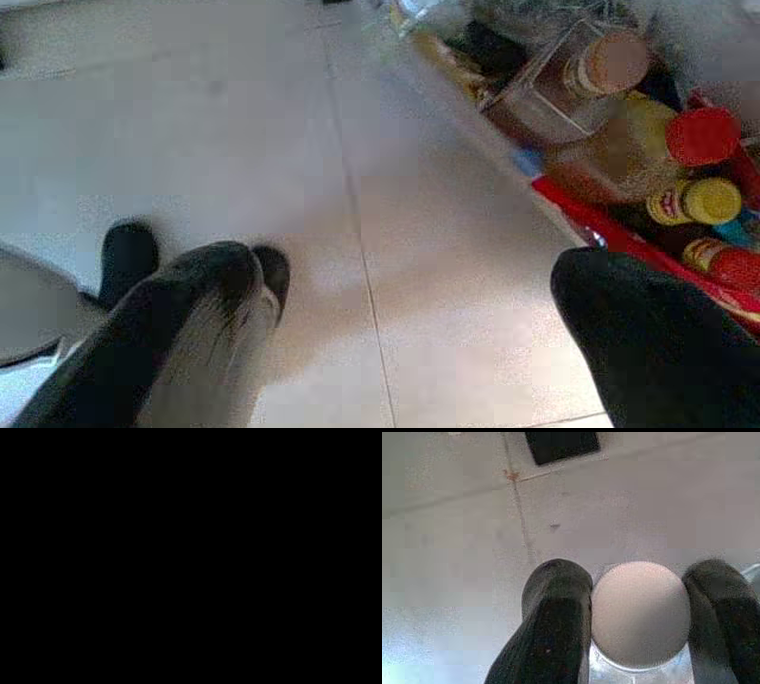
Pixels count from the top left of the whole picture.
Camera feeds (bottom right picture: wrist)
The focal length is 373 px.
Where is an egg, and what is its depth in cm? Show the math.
Location: (640, 613)
Edges: (641, 561), (641, 668)
Size in pixels = 668 − 561 = 107 px
Real size ≈ 2.7 cm
Distance from the camera = focal length × real size ÷ size in pixels = 373 × 2.7 ÷ 107 = 9.4 cm
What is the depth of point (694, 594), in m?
0.089
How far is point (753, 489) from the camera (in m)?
0.597
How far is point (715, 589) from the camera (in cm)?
8.3
